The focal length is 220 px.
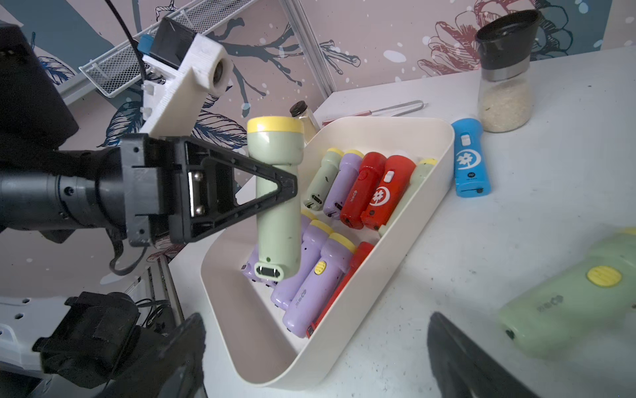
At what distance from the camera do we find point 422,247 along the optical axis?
11.08 inches

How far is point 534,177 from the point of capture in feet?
0.887

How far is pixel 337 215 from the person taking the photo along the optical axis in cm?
36.1

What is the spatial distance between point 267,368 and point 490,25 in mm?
473

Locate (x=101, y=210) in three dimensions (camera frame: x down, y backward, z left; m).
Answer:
(0.009, -0.152, 0.147)

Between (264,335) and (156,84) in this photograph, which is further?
(264,335)

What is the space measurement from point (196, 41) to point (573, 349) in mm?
355

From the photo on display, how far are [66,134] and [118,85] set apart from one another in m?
0.456

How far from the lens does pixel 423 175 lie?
0.963ft

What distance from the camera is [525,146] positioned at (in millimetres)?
302

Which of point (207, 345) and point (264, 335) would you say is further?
point (207, 345)

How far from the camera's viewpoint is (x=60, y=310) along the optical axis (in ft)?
0.904

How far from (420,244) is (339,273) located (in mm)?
108

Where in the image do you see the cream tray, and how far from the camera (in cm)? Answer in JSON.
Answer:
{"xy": [444, 165], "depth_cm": 26.6}

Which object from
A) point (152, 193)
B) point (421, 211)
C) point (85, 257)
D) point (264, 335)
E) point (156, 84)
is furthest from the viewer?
point (85, 257)

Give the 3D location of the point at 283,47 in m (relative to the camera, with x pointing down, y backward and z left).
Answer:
(-0.436, -0.702, 0.104)

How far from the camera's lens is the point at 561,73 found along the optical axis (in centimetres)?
35.2

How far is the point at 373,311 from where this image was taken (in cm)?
26.1
